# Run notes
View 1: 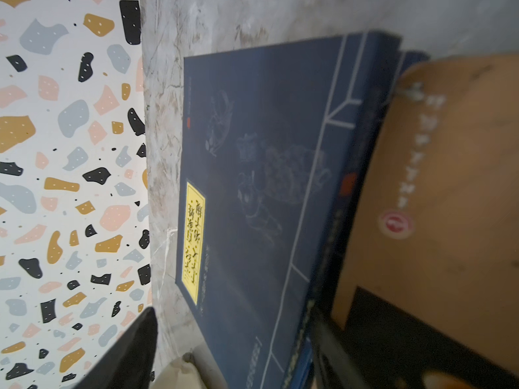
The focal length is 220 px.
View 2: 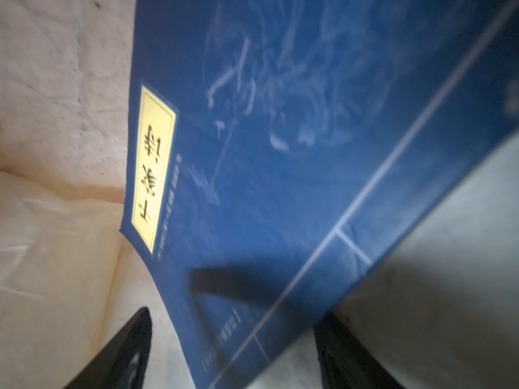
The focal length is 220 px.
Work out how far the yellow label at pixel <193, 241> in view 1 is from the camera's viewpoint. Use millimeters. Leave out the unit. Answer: 162
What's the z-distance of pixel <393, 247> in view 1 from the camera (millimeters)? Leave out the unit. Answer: 67
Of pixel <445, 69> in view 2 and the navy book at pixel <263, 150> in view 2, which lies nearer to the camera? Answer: pixel <445, 69> in view 2
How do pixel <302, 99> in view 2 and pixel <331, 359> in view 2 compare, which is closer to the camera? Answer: pixel <302, 99> in view 2
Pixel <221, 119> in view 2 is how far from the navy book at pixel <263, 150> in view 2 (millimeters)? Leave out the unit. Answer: 20
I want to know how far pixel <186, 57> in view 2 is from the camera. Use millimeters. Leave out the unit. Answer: 80
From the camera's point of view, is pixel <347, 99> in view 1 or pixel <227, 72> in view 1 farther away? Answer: pixel <227, 72> in view 1
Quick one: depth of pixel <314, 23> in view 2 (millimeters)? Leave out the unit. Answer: 51
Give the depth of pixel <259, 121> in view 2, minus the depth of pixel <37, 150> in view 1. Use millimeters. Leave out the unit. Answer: -244
